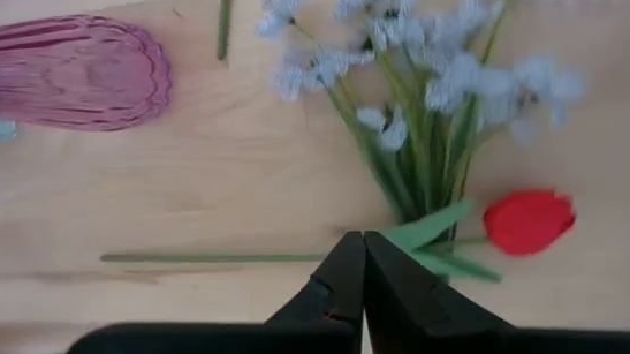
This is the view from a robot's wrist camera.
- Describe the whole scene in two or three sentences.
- Artificial-looking flowers lie on a light wooden surface, including a red tulip with a long green stem and a bunch of pale blue-white blossoms. A pink, ridged glass-like object lies at the upper left. Dark gripper parts show at the bottom edge.
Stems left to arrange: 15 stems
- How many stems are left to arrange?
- There are 15 stems left to arrange.
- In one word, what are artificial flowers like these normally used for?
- Decoration
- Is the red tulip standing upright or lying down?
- Lying down
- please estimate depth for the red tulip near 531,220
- About 0.201 meters.
